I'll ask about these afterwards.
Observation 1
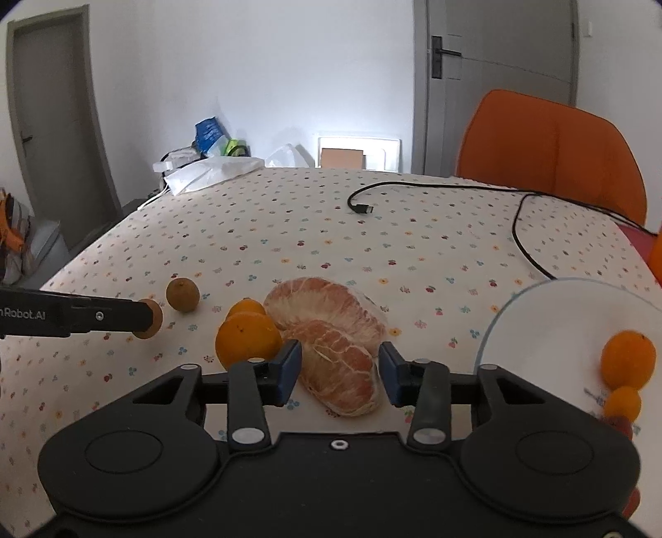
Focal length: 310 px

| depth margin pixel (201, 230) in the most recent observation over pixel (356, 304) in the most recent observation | 132 mm |
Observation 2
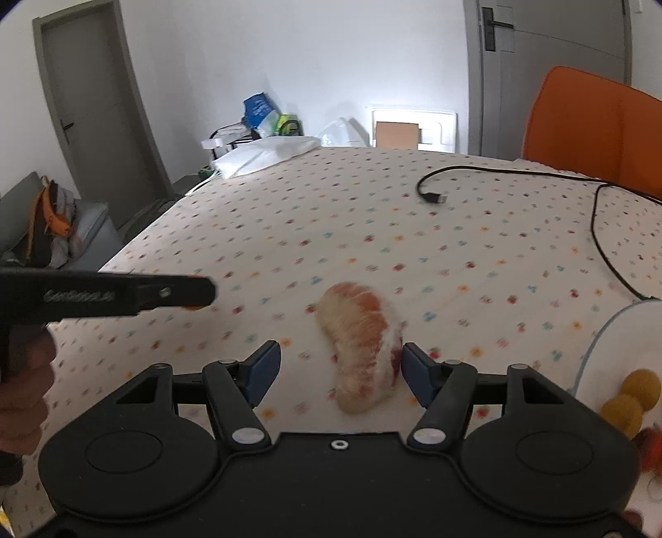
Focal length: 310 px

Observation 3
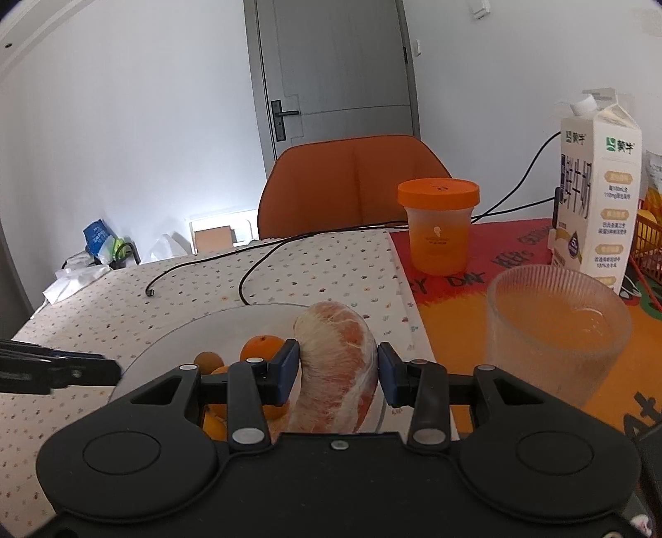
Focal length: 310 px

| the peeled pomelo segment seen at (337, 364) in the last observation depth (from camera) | 120 mm |
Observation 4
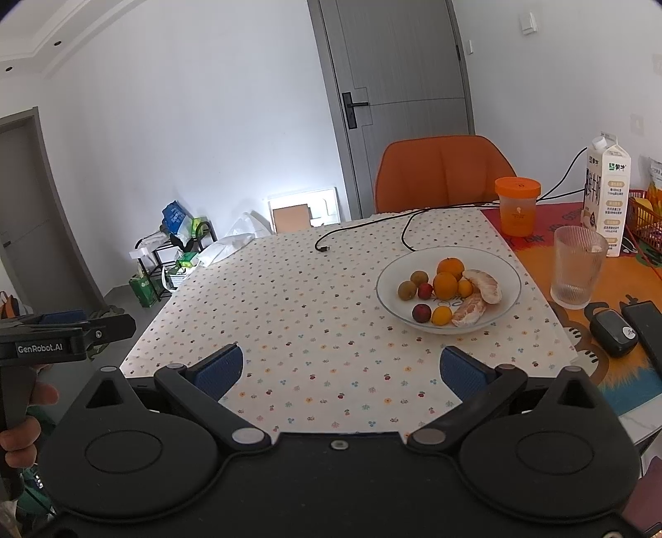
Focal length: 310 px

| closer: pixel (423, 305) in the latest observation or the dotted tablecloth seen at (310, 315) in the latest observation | pixel (423, 305) in the latest observation |
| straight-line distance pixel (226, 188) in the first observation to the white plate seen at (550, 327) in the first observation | 443 mm |
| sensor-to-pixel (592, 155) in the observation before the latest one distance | 189 mm |
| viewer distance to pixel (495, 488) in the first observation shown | 38 mm |
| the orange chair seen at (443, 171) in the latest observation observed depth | 921 mm |
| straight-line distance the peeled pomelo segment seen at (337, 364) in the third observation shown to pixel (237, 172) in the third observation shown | 1720 mm |
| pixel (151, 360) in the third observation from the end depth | 189 mm |
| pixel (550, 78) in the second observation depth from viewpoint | 399 mm |
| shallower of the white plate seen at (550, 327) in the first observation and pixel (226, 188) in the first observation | the white plate seen at (550, 327) in the first observation |
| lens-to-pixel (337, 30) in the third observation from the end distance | 1272 mm |
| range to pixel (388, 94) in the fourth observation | 1623 mm |
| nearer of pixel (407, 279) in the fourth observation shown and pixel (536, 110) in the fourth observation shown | pixel (407, 279) in the fourth observation shown |
